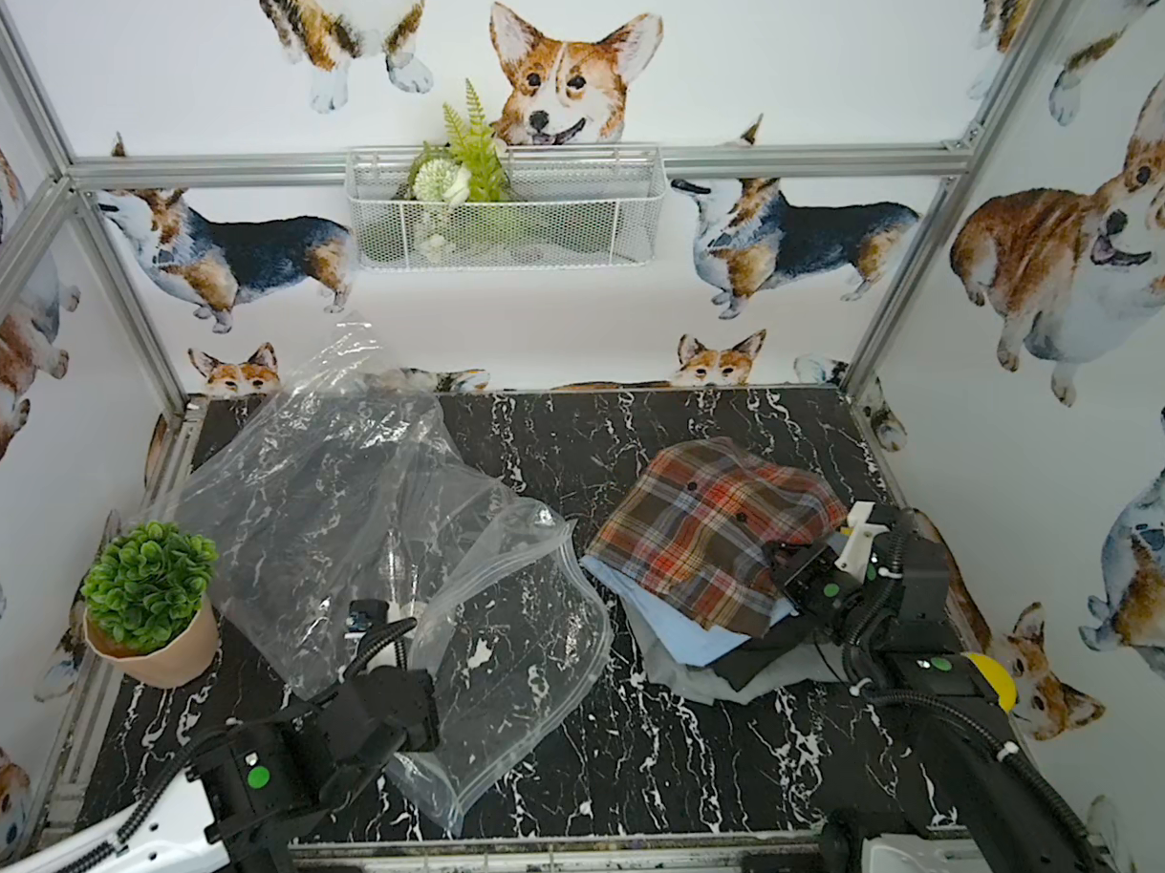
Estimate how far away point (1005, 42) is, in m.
0.860
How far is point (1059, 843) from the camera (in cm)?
46.1
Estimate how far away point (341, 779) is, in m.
0.569
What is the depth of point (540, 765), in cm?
84.5
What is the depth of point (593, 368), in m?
1.260
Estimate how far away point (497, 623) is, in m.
0.969
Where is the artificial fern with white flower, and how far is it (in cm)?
(469, 167), 83.3 cm
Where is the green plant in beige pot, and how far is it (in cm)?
(150, 615), 82.5 cm
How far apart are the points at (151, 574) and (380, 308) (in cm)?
53.4
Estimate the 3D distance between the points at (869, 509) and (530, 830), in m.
0.517
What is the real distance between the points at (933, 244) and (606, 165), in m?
0.507
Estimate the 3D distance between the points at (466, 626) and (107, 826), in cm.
52.6
